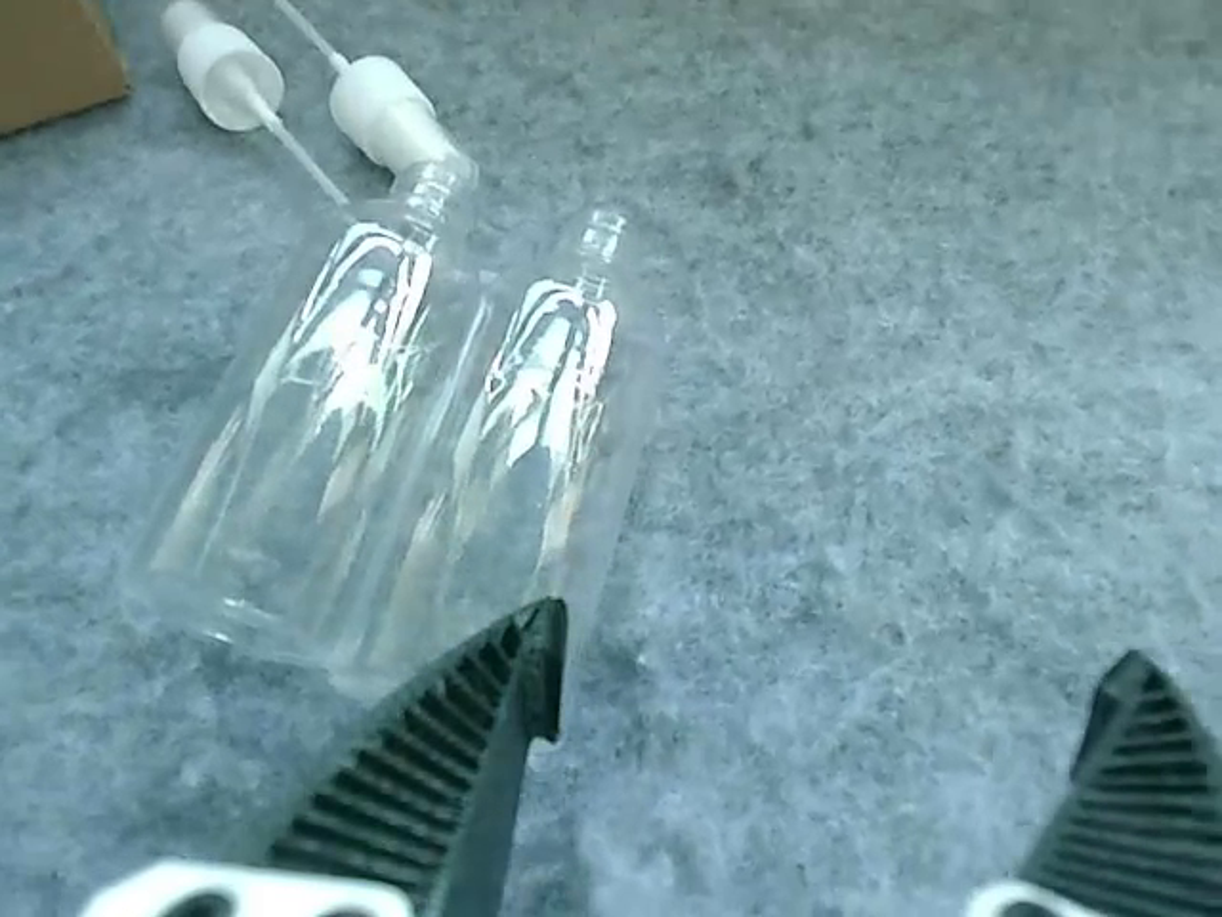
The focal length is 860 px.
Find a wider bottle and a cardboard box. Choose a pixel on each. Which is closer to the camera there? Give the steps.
Wider bottle: pixel (273, 545), depth ≈ 17.5 cm
Cardboard box: pixel (62, 65), depth ≈ 23.1 cm
Compare the depths: 17.5 < 23.1
Closer: wider bottle
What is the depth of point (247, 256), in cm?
22.0
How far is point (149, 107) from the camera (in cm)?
24.7
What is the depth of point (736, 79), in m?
0.251
